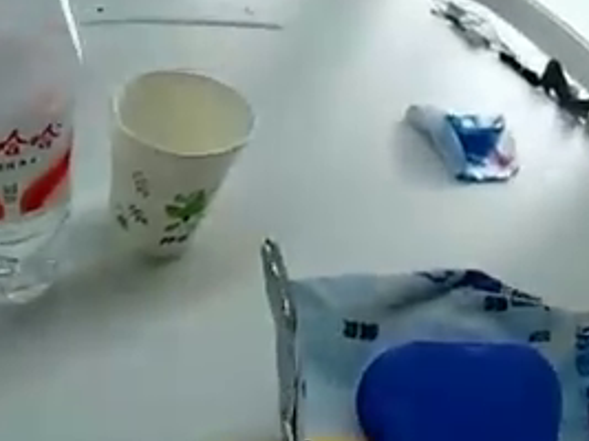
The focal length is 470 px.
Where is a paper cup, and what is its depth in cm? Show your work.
Pixel: (181, 131)
Edge pixels: (119, 229), (206, 75)
Size in pixels = √((206 − 119)² + (229 − 75)²) = 177 px
Real size ≈ 9.2 cm
Distance = focal length × real size ÷ size in pixels = 470 × 9.2 ÷ 177 = 24.4 cm
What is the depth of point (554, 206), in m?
0.527
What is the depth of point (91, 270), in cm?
22.7
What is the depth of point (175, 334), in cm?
22.4
